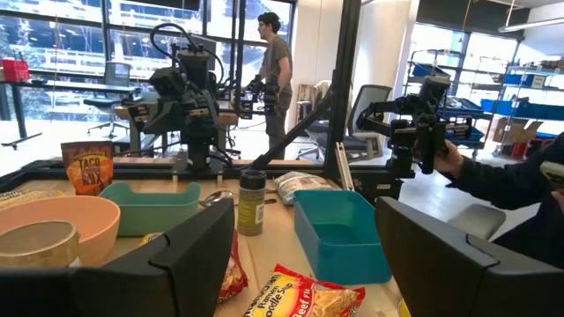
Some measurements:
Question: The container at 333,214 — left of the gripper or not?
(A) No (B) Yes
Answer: A

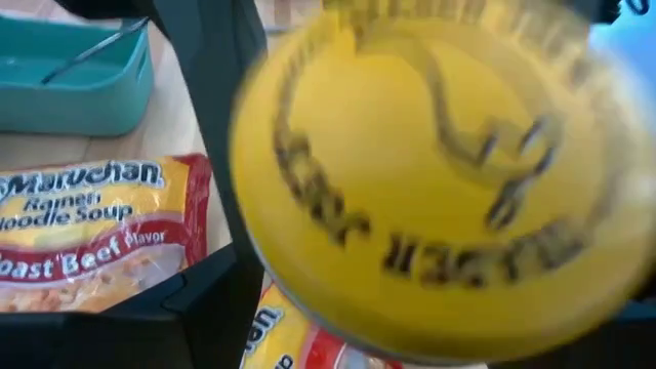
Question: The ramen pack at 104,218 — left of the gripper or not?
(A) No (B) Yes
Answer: B

